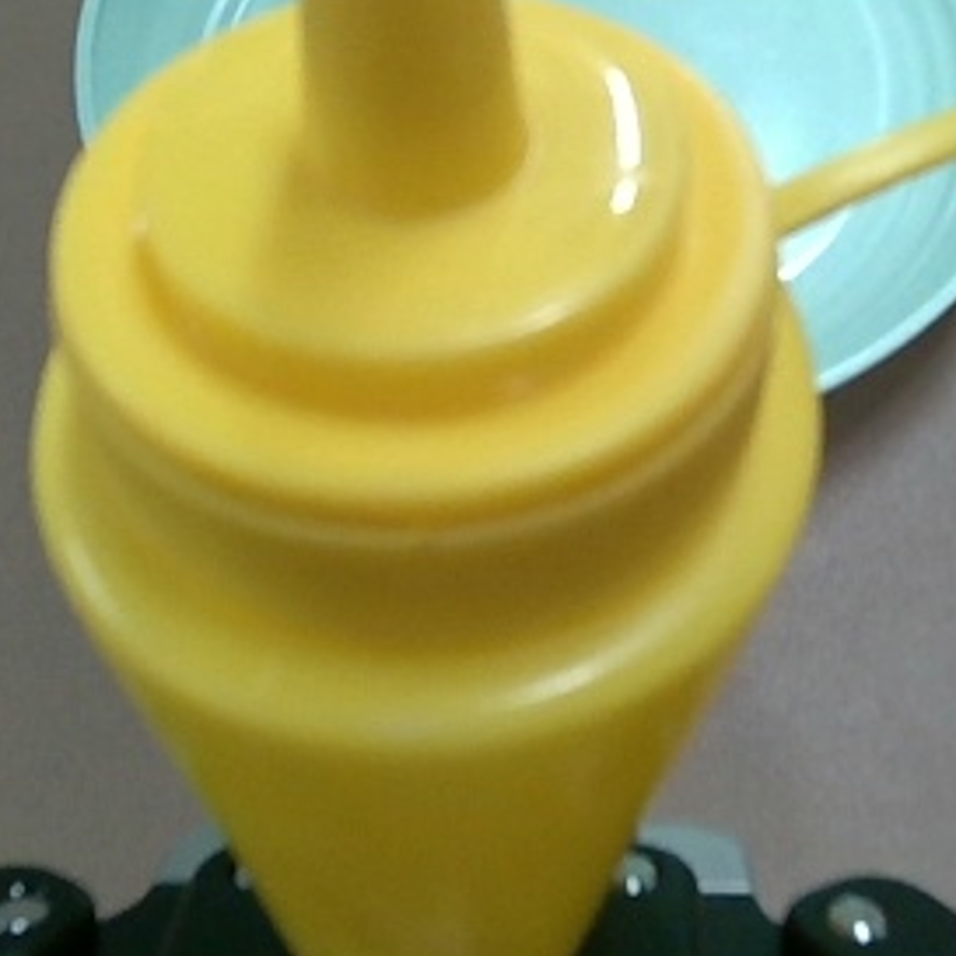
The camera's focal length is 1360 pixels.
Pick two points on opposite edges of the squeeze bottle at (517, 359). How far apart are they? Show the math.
Actual span ≈ 5.0 cm
Opposite edges: (63, 192), (815, 469)
Span in pixels = √((815 - 63)² + (469 - 192)²) = 801 px
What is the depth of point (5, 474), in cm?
25.5
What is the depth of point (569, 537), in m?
0.071
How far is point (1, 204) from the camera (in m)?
0.286
